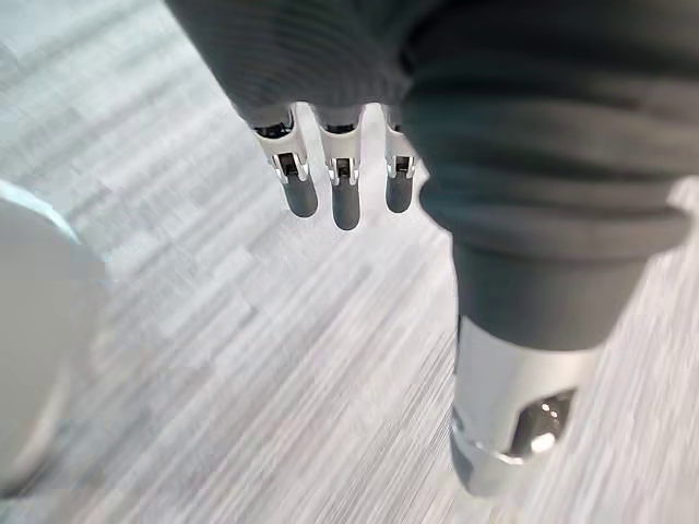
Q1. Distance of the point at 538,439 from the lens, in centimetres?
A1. about 6.5 centimetres

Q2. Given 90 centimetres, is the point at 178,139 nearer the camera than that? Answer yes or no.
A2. yes

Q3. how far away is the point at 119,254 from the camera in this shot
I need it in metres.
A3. about 0.476 metres

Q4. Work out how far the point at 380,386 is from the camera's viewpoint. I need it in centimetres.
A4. about 70.3 centimetres

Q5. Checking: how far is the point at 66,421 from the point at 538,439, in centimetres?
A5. about 58.7 centimetres

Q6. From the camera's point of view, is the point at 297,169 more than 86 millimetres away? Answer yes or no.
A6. yes

